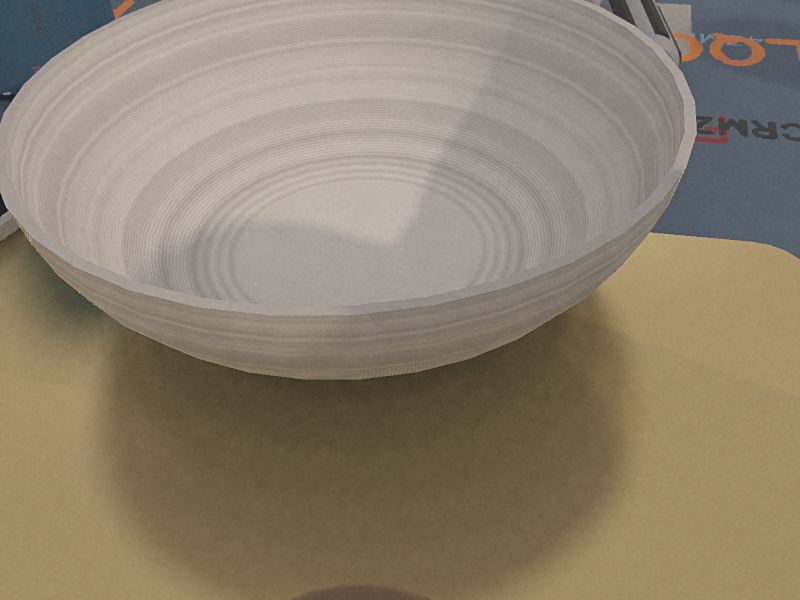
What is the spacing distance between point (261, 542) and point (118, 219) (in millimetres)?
119

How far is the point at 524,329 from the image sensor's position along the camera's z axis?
224 millimetres

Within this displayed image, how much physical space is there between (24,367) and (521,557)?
0.495ft

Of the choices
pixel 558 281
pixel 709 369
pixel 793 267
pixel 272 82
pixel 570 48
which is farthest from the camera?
pixel 272 82

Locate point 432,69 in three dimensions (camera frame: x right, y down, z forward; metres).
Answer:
(0.012, -0.083, 0.345)

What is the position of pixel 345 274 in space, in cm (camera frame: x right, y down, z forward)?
(-1.7, -0.8, 29.4)

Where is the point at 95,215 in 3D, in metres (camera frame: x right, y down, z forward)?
(-0.091, -0.025, 0.284)

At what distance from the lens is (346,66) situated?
13.74 inches

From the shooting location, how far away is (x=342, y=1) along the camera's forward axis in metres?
0.345

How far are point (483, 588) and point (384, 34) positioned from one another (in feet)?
0.693

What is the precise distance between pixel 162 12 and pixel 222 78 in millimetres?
30

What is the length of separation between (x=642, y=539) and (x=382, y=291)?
0.107 m

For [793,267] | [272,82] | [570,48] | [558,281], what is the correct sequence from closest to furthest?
[558,281]
[793,267]
[570,48]
[272,82]

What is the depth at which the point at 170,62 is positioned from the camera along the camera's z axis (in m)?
0.326

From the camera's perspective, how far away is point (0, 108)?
392mm

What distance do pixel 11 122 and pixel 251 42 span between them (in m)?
0.105

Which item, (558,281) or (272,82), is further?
(272,82)

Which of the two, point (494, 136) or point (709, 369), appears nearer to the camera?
point (709, 369)

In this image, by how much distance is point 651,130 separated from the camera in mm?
278

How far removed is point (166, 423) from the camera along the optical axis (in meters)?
0.254

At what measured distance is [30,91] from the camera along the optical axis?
276 mm

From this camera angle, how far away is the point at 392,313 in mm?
197
